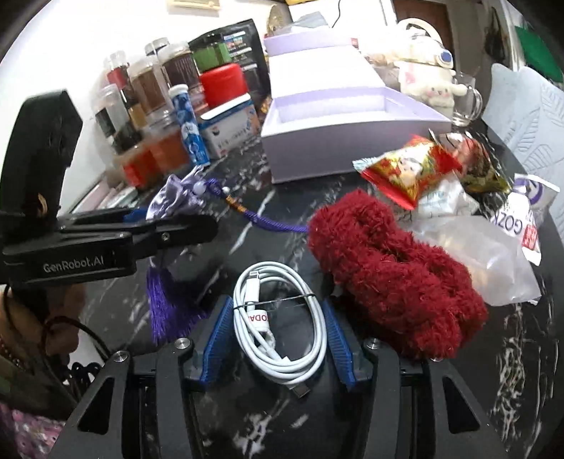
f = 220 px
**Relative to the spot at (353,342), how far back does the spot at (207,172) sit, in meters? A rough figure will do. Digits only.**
0.25

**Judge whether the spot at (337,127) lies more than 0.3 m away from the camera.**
No

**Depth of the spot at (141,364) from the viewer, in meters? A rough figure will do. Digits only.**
0.06

